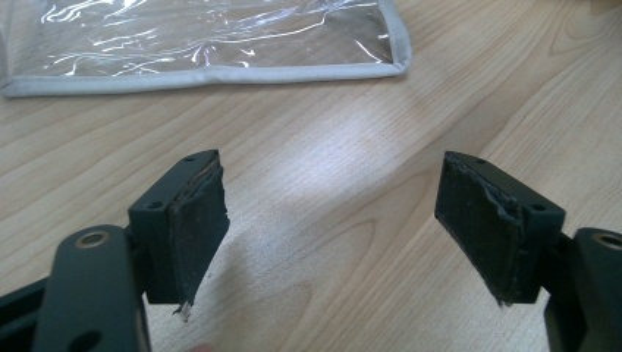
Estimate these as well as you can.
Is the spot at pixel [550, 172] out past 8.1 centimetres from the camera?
yep
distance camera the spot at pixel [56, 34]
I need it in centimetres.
16.7
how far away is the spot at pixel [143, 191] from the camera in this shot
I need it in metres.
0.135
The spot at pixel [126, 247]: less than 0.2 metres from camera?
yep
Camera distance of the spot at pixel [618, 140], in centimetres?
17.8
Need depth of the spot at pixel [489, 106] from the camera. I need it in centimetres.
18.0
